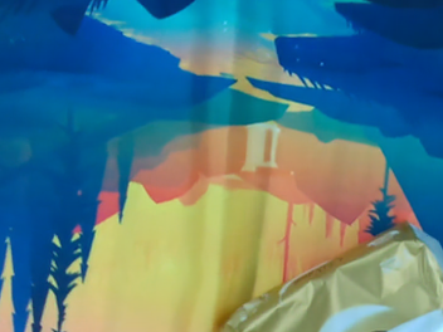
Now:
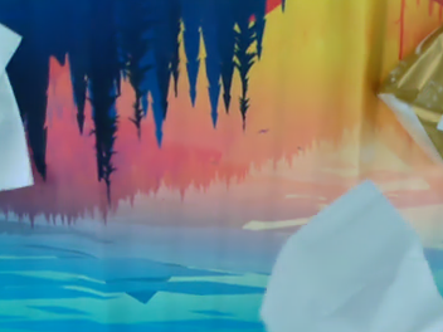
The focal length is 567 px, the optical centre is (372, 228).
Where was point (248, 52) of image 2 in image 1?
[69, 271]
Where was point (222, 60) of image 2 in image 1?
[33, 281]
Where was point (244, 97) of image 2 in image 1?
[60, 329]
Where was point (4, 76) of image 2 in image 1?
out of view
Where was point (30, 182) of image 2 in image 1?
out of view
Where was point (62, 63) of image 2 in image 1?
out of view
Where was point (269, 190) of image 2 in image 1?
out of view
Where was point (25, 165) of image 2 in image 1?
out of view
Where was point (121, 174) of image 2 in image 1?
out of view
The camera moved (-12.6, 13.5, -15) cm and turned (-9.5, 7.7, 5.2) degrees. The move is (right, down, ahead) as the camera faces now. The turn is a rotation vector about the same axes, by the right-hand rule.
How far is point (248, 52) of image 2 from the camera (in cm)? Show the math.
Same point in image 1: (69, 271)
Lens distortion: small
Corrected for the turn = (69, 271) rotated by (9.5, -7.7, -5.2) degrees = (-35, 210)
Parallax in x = -35 − 248 = -283 px
Pixels from centre = -35 − 372 = -407 px
Depth = (focal length × move right − pixels from centre × move ahead) ÷ parallax = (567 × (-12.6) − (-407) × (-15)) ÷ (-283) = (-7144.2 − 6105) ÷ (-283) = -13249.2 ÷ (-283) = 46.8 cm
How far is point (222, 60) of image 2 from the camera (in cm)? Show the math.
Same point in image 1: (33, 281)
Lens distortion: small
Corrected for the turn = (33, 281) rotated by (9.5, -7.7, -5.2) degrees = (-75, 224)
Parallax in x = -75 − 222 = -297 px
Pixels from centre = -75 − 372 = -447 px
Depth = (focal length × move right − pixels from centre × move ahead) ÷ parallax = (567 × (-12.6) − (-447) × (-15)) ÷ (-297) = (-7144.2 − 6705) ÷ (-297) = -13849.2 ÷ (-297) = 46.6 cm
